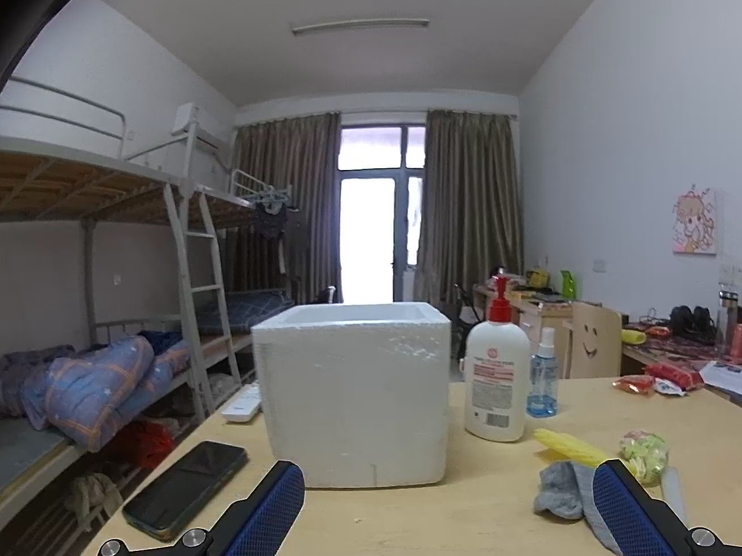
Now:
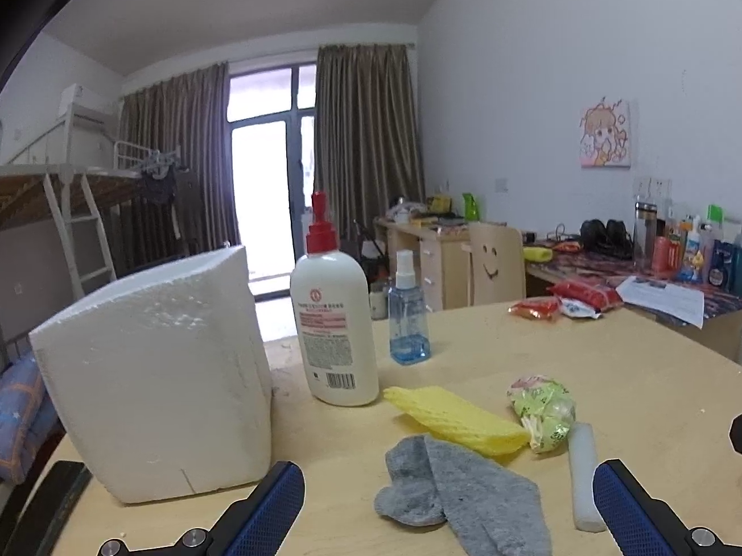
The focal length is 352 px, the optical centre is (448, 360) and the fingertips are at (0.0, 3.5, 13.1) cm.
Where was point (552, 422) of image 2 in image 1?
[653, 461]
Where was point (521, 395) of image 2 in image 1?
[630, 443]
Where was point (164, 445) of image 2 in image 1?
[366, 443]
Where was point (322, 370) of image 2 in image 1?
[484, 410]
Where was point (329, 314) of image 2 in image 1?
[500, 368]
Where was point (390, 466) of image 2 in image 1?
[543, 479]
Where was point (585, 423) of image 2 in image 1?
[673, 467]
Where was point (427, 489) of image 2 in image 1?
[571, 495]
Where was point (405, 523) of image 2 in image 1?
[557, 515]
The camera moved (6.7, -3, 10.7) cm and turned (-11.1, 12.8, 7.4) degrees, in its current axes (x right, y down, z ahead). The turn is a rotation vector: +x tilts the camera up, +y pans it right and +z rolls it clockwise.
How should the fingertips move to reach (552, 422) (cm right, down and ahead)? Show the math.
Same point in image 1: (653, 461)
Lens distortion: too large to triangulate
Depth by eye ≈ 25.1 cm
Right of the camera ≈ 7.8 cm
Down from the camera ≈ 4.6 cm
From the fingertips = (right, down, depth) − fingertips = (7.8, 4.6, 25.1) − (0.0, 3.5, 13.1) = (7.8, 1.1, 12.0) cm
Would closing now pinch that exact spot? no
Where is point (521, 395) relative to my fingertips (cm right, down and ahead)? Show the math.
Same point in image 1: (630, 443)
Lens distortion: too large to triangulate
Depth by eye ≈ 29.0 cm
Right of the camera ≈ 6.2 cm
Down from the camera ≈ 2.9 cm
From the fingertips = (right, down, depth) − fingertips = (6.2, 2.9, 29.0) − (0.0, 3.5, 13.1) = (6.2, -0.6, 15.9) cm
Would closing now pinch that exact spot? no
